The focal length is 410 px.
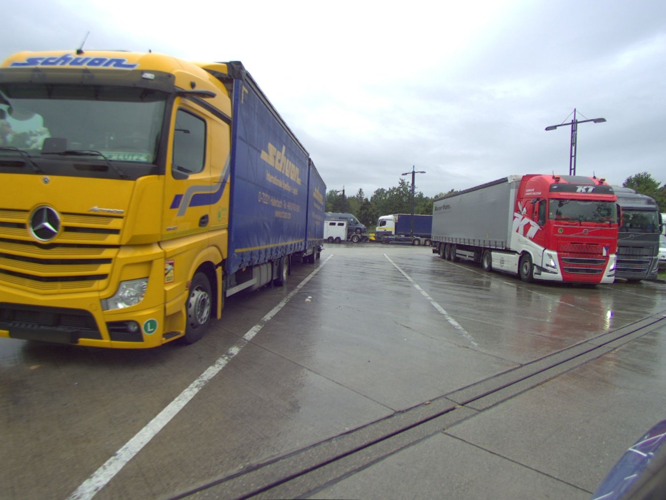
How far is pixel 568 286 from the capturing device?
560 inches

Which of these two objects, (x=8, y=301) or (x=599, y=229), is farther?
(x=599, y=229)

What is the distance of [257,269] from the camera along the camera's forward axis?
8476mm

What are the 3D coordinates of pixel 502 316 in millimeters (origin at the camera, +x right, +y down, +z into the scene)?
(3350, 1271, 8401)

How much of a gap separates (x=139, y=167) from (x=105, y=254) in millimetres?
939

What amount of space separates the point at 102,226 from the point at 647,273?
63.4 feet

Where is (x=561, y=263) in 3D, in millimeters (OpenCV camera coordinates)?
(7568, 410, 14145)

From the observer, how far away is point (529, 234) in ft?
51.3

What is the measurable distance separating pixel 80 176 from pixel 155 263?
44.6 inches

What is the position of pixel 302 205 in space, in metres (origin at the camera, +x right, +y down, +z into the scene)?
(-0.97, -1.35, 13.09)

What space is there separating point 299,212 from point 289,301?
422cm

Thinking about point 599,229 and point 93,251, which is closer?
point 93,251

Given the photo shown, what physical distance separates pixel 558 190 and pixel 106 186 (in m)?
14.1

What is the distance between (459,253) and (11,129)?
22.7 metres

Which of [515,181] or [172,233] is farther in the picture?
[515,181]

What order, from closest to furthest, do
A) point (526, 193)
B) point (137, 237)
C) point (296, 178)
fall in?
point (137, 237) → point (296, 178) → point (526, 193)

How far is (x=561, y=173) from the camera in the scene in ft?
49.7

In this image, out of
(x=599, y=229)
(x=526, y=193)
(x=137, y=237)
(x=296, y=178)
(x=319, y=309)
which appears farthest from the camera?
(x=526, y=193)

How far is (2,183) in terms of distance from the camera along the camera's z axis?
4242 mm

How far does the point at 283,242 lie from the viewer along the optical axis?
10.3 m

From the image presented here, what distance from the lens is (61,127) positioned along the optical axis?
5689 mm

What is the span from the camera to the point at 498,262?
18.3 m

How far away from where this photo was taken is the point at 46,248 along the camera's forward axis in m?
4.55
